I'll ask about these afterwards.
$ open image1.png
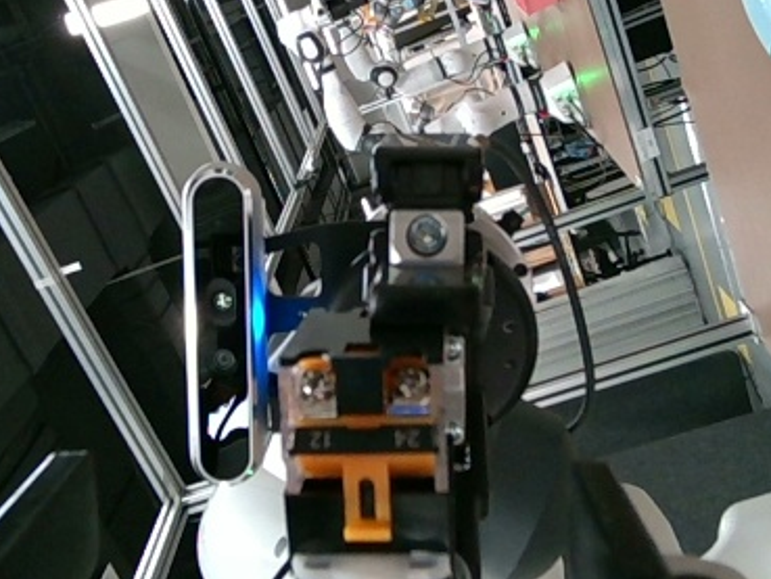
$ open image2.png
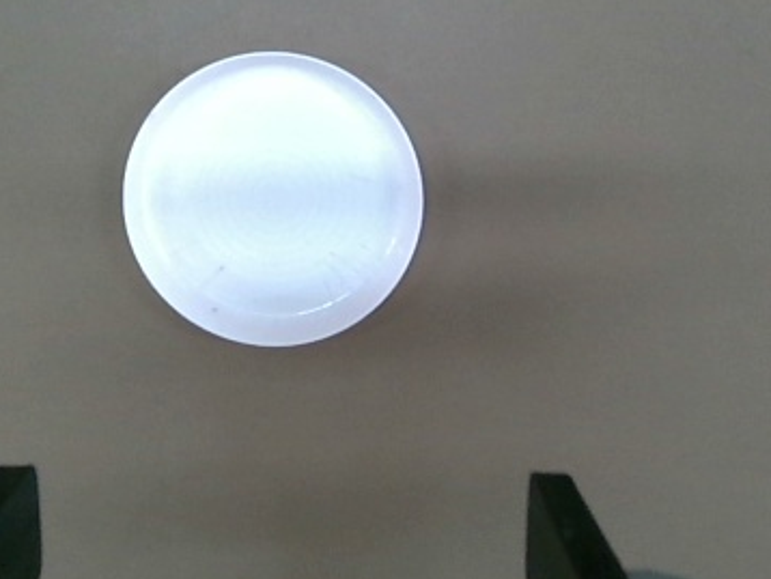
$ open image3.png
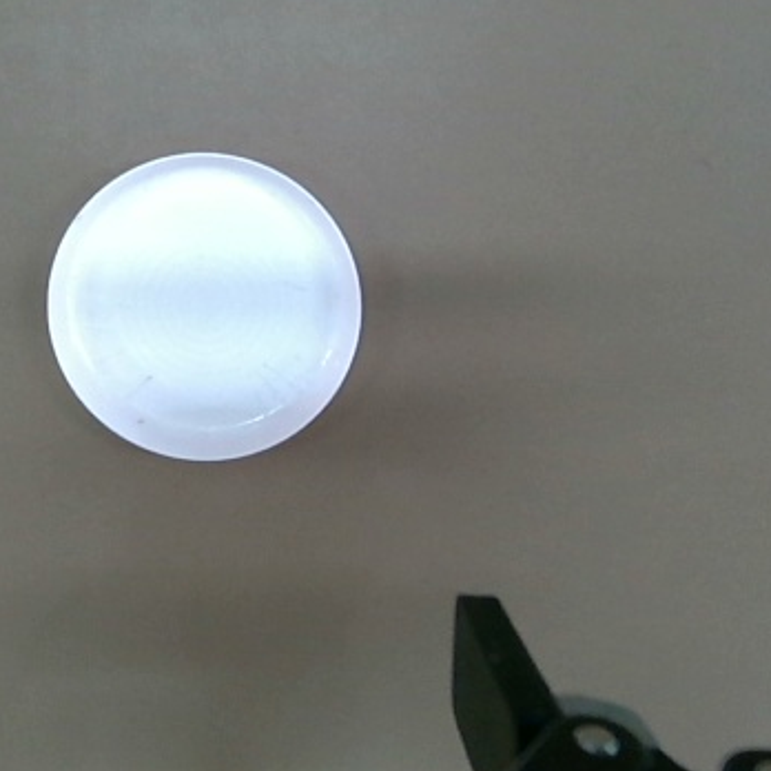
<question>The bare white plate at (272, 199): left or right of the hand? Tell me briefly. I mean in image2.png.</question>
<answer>Left, as far as I can tell.</answer>
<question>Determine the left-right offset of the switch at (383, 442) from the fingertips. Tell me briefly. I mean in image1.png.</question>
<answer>Maybe 0.9 cm to the right.</answer>
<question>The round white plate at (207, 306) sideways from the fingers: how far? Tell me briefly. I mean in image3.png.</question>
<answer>Probably 2.2 cm to the left.</answer>
